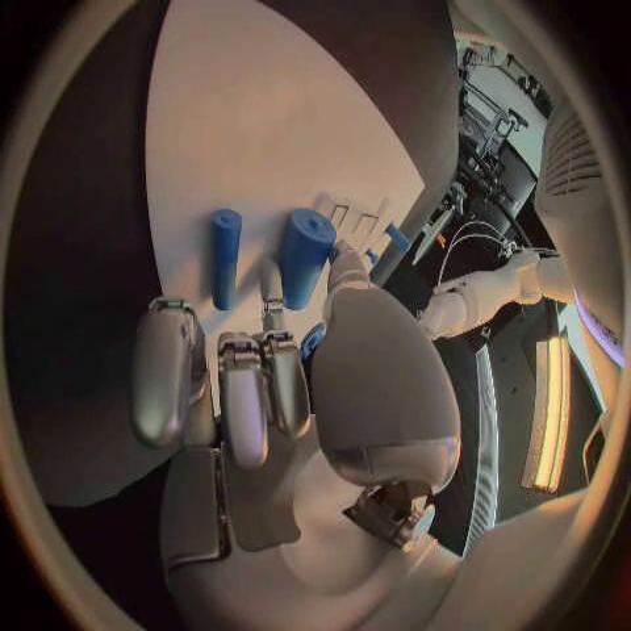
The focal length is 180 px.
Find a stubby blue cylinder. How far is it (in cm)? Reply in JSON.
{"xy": [309, 237], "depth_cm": 10.6}
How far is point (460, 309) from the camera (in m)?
0.35
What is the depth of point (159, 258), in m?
0.07
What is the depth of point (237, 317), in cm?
14.4
